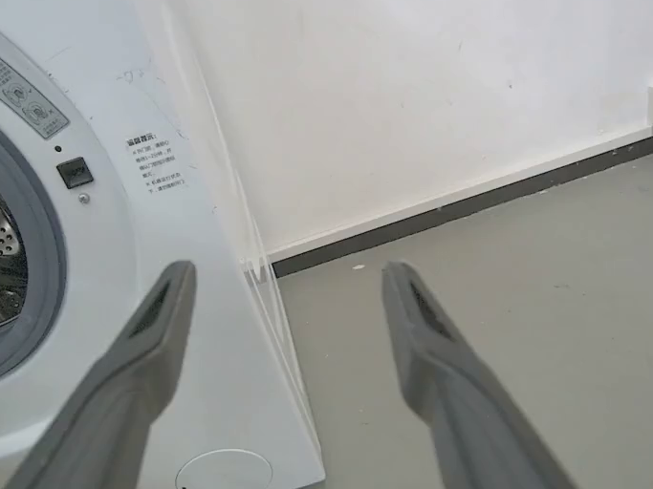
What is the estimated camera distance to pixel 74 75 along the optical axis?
0.311m

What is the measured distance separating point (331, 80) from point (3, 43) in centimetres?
62.9

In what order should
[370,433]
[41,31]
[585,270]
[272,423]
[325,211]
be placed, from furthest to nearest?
1. [325,211]
2. [585,270]
3. [370,433]
4. [272,423]
5. [41,31]

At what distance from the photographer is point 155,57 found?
0.320 m

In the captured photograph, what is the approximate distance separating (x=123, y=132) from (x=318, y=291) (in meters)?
0.669

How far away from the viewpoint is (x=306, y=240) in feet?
3.310

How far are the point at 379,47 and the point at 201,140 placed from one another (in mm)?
567

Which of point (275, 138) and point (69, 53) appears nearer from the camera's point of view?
point (69, 53)

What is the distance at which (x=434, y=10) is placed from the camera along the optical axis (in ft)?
2.804

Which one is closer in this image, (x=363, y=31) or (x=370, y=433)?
(x=370, y=433)

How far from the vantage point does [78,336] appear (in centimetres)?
43.0

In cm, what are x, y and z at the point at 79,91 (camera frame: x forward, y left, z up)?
(31.7, 17.5, 10.9)

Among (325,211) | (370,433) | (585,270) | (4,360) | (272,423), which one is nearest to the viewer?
(4,360)

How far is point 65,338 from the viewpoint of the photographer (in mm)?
428

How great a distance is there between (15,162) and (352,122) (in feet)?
2.166

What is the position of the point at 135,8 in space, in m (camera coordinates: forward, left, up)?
(0.304, 0.128, 0.159)

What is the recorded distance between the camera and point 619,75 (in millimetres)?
993

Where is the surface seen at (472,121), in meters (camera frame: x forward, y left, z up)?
(0.967, -0.286, 0.244)

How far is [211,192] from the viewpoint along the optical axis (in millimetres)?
386

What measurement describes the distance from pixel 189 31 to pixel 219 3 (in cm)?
6.8

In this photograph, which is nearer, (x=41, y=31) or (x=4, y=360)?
(x=41, y=31)

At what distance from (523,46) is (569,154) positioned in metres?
0.266

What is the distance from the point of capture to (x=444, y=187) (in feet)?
3.355
